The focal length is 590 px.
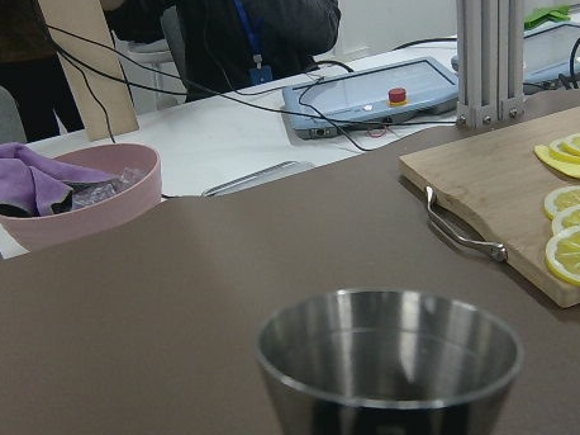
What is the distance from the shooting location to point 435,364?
19.4 centimetres

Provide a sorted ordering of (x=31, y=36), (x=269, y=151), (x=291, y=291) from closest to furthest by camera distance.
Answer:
(x=291, y=291) → (x=269, y=151) → (x=31, y=36)

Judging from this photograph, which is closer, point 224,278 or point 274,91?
point 224,278

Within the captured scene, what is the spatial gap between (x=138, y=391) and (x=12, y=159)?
42.1cm

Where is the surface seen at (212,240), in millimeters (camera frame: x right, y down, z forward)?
(-67, 20, 516)

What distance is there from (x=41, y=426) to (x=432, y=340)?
0.885 ft

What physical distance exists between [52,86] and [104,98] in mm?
484

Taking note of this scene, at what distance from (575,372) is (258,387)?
18.2 centimetres

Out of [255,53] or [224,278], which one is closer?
[224,278]

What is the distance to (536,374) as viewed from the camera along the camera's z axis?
12.79 inches

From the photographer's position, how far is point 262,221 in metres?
0.531

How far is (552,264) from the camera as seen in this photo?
0.369 m

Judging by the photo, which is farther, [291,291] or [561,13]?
[561,13]

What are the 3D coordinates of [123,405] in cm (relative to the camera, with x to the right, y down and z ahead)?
(-10.1, 11.4, 36.5)

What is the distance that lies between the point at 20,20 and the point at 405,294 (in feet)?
4.725

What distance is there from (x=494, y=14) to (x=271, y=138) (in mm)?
488

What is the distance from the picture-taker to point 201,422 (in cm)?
34.2

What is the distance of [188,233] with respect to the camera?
0.533m

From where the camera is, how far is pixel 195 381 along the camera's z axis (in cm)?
37.1

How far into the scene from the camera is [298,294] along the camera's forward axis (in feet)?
1.408

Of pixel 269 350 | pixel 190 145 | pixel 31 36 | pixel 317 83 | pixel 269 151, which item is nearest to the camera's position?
pixel 269 350

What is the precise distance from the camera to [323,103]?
1007 mm

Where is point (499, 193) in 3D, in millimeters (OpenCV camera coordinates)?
(169, -19, 467)
